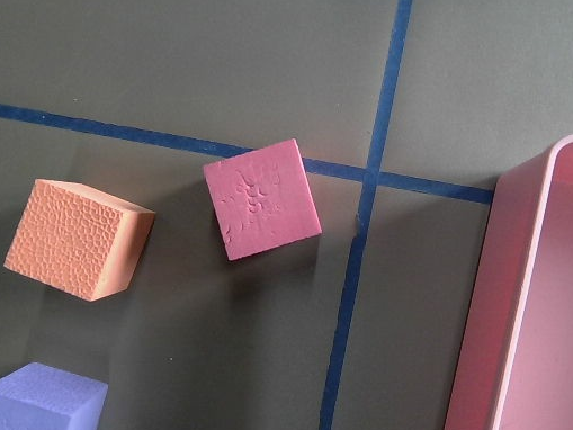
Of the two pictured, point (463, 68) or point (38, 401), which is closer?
point (38, 401)

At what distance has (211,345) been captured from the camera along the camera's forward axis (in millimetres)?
380

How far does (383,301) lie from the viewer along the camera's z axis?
372 mm

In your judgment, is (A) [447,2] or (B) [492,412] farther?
(A) [447,2]

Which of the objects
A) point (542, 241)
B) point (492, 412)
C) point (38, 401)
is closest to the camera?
point (492, 412)

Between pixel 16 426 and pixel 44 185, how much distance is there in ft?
0.501

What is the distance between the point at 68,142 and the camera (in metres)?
0.387

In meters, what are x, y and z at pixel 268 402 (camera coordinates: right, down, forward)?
(-0.013, 0.136, 0.378)

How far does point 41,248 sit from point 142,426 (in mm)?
154

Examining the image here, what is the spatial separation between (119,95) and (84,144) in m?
0.045

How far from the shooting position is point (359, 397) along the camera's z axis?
0.373 m

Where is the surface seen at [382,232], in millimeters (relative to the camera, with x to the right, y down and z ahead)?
(69, 13, 372)

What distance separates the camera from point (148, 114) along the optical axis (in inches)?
15.08

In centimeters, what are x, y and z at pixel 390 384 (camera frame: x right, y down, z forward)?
(7.5, 12.2, 37.2)

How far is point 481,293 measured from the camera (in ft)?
1.129

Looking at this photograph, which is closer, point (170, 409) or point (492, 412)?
point (492, 412)

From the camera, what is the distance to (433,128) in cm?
36.9

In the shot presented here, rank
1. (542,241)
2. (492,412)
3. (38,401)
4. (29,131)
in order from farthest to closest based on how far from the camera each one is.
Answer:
(29,131) > (542,241) > (38,401) > (492,412)

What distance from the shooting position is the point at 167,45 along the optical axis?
382 millimetres

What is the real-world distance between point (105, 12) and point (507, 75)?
0.963 feet

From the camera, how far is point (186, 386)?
1.253ft

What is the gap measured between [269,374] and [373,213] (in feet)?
0.455

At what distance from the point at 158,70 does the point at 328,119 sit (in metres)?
0.129
